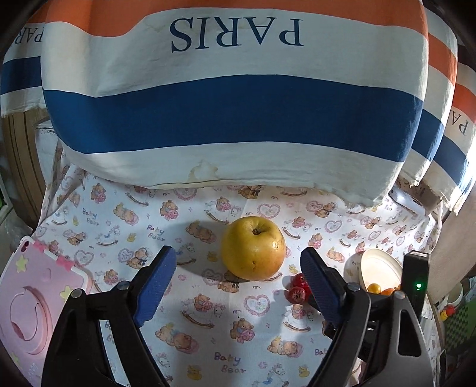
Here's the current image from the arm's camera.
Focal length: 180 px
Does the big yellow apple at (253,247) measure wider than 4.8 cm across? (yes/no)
yes

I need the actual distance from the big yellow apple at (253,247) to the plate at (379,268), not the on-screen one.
33.4 cm

